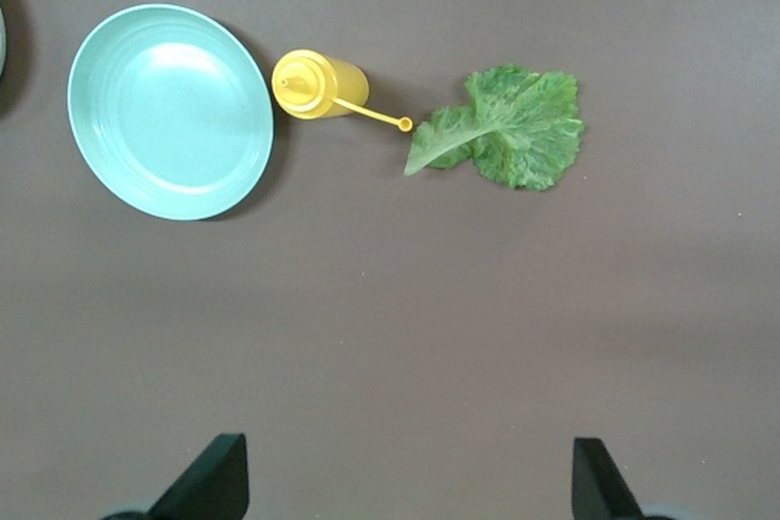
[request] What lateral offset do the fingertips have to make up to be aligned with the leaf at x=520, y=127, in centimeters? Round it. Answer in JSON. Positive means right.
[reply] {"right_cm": 8}
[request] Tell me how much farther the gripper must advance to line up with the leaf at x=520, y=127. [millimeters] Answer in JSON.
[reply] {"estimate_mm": 369}
